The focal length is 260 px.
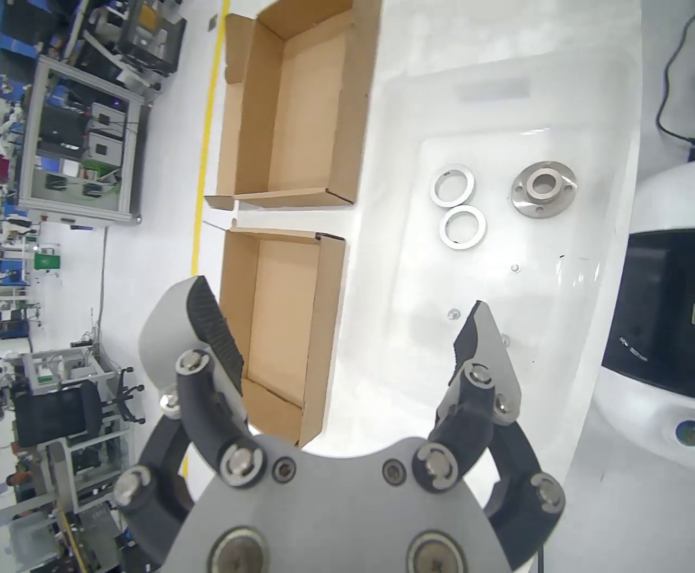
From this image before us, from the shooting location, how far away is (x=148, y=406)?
239.7 centimetres

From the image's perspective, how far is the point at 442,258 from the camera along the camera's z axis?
0.315m

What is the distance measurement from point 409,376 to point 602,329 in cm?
20.8

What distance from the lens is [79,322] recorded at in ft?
11.432

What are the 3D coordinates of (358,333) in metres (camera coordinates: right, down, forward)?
(0.029, 0.064, 0.386)

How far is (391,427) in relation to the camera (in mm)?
359

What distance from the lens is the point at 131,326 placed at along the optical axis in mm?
2522

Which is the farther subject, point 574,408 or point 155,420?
point 155,420

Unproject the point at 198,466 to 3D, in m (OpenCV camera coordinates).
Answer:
(-1.136, 1.430, 2.017)

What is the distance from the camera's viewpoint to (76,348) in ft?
9.728

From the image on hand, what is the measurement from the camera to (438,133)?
314mm

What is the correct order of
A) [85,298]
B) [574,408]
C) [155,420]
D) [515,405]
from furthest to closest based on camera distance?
[85,298]
[155,420]
[574,408]
[515,405]

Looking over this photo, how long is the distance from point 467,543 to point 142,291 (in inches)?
116.21

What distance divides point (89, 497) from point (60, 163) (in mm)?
3561

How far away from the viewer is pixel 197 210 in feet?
6.032

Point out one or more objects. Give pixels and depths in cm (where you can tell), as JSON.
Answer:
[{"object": "screw", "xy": [452, 313], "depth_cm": 31.1}, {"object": "flange", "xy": [544, 187], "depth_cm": 24.1}, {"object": "rings", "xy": [452, 185]}]

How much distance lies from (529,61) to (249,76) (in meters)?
0.416

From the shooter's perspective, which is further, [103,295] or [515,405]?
[103,295]
